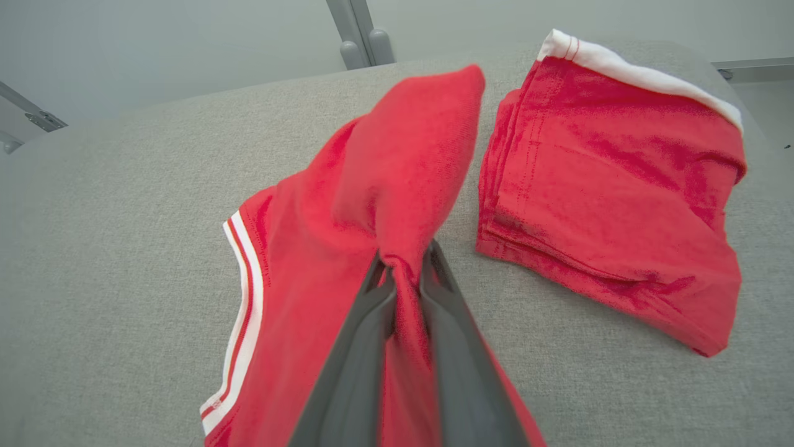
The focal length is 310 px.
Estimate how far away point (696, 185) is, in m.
0.183
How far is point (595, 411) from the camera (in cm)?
16.5
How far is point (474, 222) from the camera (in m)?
0.224
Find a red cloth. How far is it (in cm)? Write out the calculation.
Position in the image: (613, 163)
Edges: (484, 159), (725, 235)
Apparent size = √((725 − 484)² + (235 − 159)²) = 253 px
Physical size ≈ 14.7 cm
Depth = focal length × physical size ÷ apparent size = 310 × 14.7 ÷ 253 = 18.0 cm
